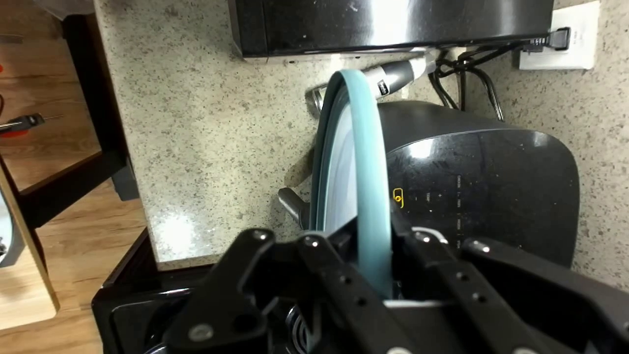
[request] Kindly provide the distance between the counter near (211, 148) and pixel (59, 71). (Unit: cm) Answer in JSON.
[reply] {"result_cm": 108.7}
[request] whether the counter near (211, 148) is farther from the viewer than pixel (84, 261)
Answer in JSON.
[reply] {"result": false}
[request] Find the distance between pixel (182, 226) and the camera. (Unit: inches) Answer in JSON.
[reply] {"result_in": 26.4}
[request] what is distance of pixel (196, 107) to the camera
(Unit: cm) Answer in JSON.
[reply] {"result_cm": 61.0}
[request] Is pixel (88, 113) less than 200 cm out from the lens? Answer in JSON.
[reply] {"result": true}
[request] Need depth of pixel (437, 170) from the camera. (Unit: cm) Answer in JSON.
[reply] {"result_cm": 37.9}
